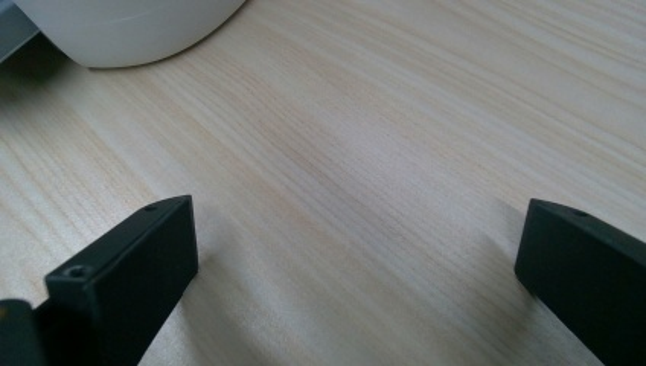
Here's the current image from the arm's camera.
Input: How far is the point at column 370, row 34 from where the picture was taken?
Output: 0.141 meters.
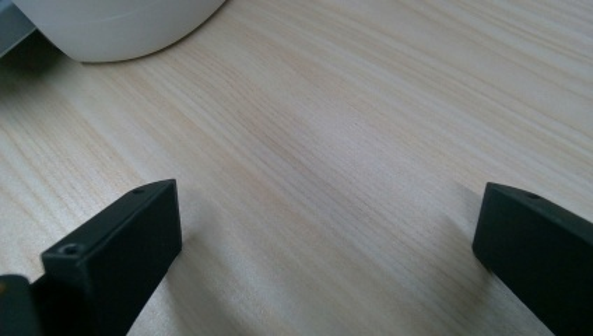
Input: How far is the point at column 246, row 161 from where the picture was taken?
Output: 0.111 meters.
